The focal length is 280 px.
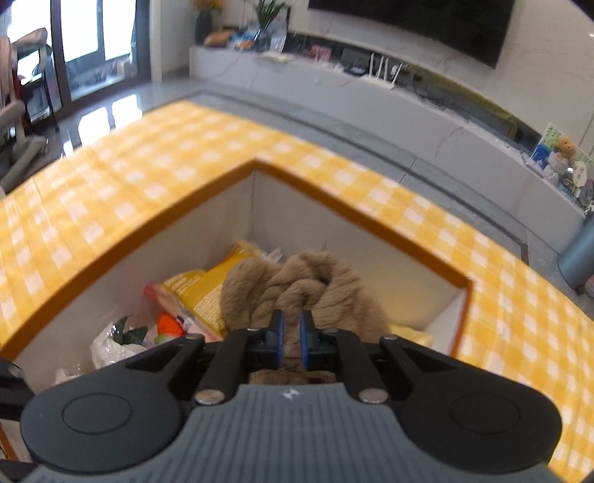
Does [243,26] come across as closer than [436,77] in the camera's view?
No

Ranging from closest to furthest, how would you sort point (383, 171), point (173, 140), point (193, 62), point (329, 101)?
point (173, 140), point (383, 171), point (329, 101), point (193, 62)

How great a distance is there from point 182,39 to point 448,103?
2.158 metres

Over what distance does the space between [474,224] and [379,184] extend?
96.6 cm

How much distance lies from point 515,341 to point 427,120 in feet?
4.372

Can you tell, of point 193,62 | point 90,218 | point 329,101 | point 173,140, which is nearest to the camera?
point 90,218

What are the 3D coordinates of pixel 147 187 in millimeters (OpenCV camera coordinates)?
(-205, -89, 347)

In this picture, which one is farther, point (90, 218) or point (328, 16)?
point (328, 16)

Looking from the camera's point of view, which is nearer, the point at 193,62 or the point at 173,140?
the point at 173,140

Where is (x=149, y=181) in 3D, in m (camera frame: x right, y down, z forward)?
(-0.207, -0.100, 0.356)

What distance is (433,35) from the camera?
99.8 cm

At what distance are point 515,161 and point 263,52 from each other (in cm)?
169.4

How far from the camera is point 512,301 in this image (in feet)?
0.965

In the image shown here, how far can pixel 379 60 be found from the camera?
1313mm

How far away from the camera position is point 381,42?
125.3 centimetres

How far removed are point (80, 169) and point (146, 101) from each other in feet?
5.439

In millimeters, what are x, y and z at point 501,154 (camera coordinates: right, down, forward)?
(1086, -496, 1062)

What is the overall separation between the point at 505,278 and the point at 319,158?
35.6 centimetres

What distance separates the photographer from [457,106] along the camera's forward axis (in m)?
1.261

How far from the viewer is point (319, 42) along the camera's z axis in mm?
1463

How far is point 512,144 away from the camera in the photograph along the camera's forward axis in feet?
3.773

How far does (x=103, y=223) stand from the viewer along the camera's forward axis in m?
0.294

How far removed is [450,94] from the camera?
1.242 meters
